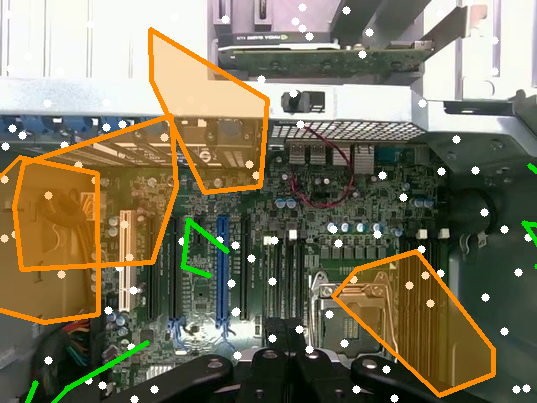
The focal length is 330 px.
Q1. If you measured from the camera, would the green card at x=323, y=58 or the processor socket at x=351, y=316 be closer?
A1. The green card.

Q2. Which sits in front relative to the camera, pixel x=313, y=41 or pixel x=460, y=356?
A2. Pixel x=313, y=41.

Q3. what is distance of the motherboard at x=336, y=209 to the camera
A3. 303mm.

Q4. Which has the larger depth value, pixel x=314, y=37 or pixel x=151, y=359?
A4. Pixel x=151, y=359.

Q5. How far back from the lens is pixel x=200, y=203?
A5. 298mm.

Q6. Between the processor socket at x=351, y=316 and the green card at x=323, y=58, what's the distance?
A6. 220mm.

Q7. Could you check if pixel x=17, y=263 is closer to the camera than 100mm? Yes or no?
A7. No.

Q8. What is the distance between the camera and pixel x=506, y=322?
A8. 239mm.

